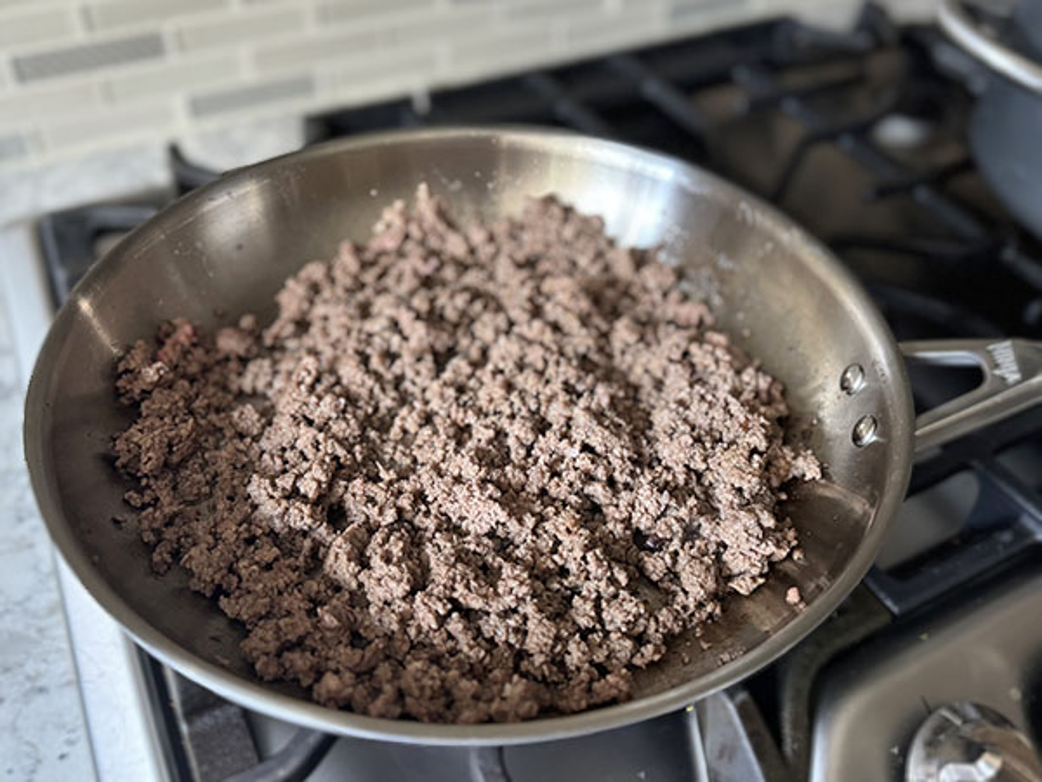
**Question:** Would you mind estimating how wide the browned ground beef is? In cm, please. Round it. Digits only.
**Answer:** 23

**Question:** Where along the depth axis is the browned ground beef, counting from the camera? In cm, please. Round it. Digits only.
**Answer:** 52

